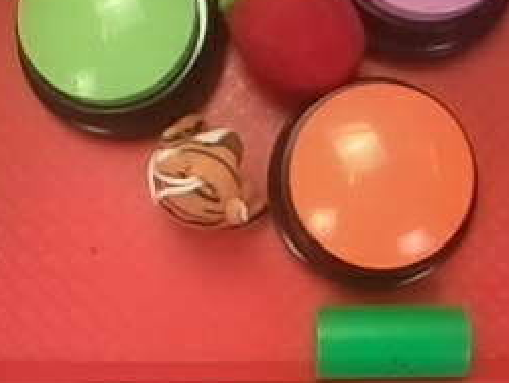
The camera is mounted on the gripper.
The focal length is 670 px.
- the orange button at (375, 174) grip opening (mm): 72
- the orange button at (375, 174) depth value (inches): 10.1
